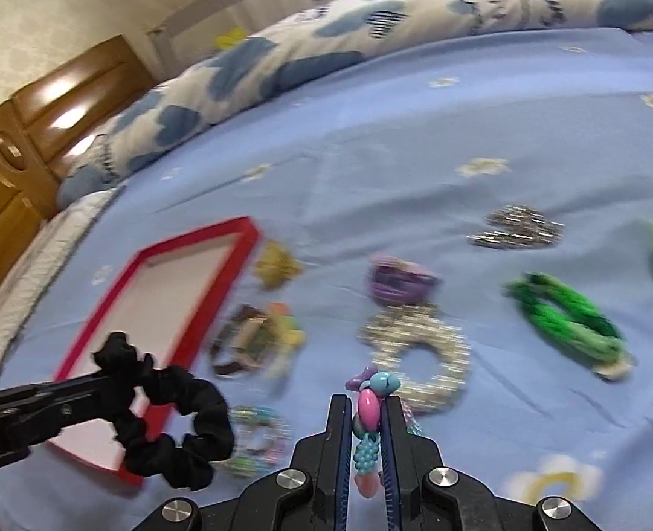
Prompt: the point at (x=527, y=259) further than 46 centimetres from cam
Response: No.

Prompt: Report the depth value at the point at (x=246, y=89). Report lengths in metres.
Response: 0.872

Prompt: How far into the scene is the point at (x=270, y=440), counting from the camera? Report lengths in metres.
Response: 0.209

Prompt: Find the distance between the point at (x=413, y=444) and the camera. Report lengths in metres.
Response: 0.090

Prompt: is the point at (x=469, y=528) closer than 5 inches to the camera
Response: Yes.

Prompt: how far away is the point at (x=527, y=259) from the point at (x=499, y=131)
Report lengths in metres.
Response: 0.215

